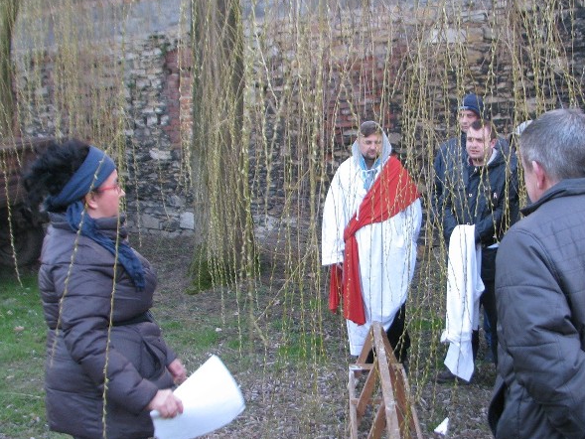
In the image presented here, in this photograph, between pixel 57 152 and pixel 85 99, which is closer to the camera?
pixel 57 152

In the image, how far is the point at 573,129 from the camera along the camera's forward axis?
1922 millimetres

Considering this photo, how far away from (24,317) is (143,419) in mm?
4557

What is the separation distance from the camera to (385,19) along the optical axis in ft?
6.97

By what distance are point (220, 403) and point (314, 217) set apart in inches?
35.7

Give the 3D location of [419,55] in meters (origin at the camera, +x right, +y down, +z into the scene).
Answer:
(0.36, -0.46, 2.05)

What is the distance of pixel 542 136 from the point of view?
6.41 feet

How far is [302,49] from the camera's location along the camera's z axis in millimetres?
1889

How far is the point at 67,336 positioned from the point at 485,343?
3.73 m

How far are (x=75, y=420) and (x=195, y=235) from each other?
478 centimetres

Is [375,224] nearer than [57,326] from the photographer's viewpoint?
No

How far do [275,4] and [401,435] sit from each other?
1666 mm

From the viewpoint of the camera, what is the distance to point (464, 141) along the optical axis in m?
4.04

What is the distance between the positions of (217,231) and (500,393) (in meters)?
0.97

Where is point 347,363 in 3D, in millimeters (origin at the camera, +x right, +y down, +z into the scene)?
(367, 964, 4866)

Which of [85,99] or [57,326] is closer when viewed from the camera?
[57,326]

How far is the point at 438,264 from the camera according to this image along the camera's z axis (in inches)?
91.4

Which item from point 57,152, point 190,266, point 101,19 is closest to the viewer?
point 57,152

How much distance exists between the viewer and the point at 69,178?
7.93 ft

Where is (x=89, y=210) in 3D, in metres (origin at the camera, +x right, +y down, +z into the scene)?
(-0.67, -0.03, 2.46)

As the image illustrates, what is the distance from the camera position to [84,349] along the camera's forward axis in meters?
2.31

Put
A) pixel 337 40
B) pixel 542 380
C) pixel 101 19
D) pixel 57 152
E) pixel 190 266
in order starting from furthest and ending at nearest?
pixel 190 266, pixel 101 19, pixel 57 152, pixel 337 40, pixel 542 380

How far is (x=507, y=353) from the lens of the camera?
1900 millimetres
